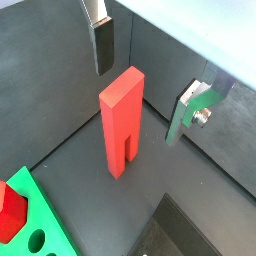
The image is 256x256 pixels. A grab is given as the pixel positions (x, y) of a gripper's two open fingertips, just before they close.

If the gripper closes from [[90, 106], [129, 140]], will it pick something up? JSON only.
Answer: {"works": true}

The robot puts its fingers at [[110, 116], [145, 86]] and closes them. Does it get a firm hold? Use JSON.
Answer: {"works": false, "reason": "finger_hits_object"}

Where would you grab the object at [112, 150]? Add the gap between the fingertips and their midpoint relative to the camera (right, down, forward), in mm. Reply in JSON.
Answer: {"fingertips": [[94, 109], [150, 103]], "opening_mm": 81, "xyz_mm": [-3, -25, 226]}

